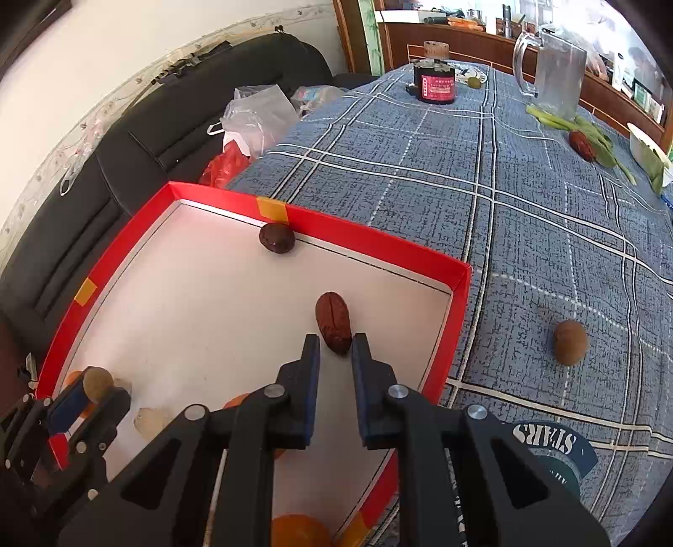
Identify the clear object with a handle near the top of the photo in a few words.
A glass mug or pitcher
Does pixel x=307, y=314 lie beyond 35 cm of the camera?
no
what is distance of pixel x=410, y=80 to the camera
~30.7 cm
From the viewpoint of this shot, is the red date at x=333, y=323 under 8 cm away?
no
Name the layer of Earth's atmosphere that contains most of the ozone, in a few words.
The stratosphere
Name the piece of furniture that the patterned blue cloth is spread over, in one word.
Table
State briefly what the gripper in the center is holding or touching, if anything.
Possibly a wrinkled reddish-brown date
